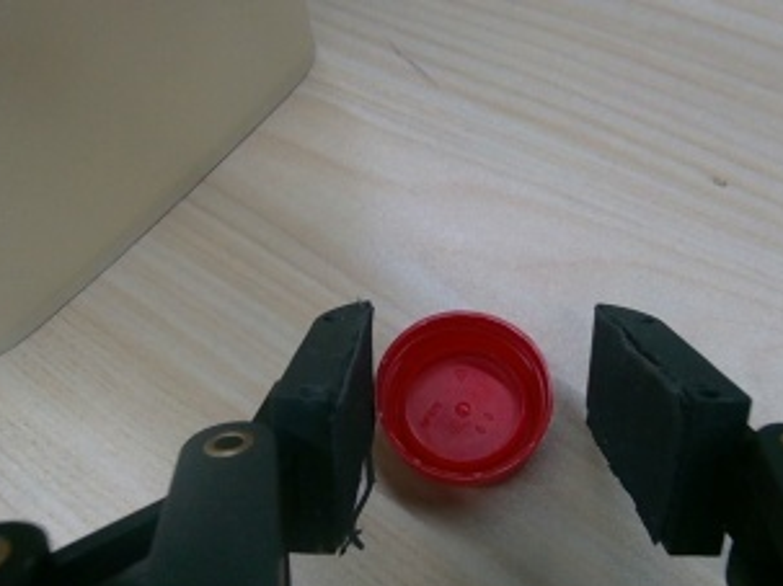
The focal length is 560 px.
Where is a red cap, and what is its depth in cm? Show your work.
Location: (463, 373)
Edge pixels: (465, 313), (465, 484)
Size in the image = 484 - 313 = 171 px
Actual size ~ 3.2 cm
Distance = focal length * actual size / size in the image = 560 * 3.2 / 171 = 10.5 cm
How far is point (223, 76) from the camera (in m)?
0.135
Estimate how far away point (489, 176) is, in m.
0.143
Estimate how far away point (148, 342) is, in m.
0.125
